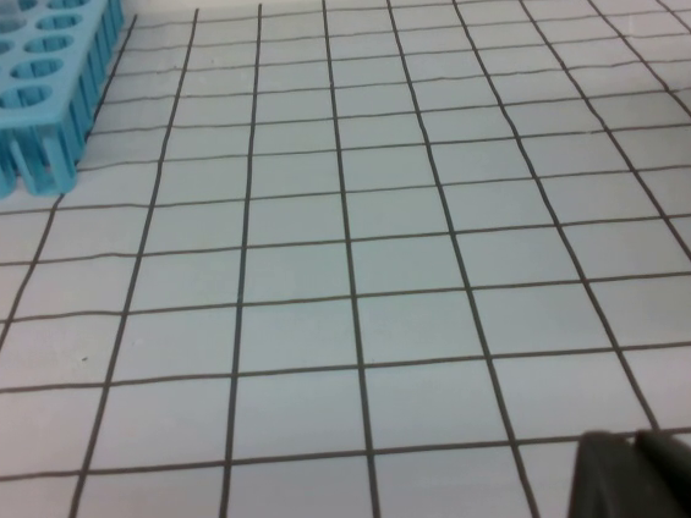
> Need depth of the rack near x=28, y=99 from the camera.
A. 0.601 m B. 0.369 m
B
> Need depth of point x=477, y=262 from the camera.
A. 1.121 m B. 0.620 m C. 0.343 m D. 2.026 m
C
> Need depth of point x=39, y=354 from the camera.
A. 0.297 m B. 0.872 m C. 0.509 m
A
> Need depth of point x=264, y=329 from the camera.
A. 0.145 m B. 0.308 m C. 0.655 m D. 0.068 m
B
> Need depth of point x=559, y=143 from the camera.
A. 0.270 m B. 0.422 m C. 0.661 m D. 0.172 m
B
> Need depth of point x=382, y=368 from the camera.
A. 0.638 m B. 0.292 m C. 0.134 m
B
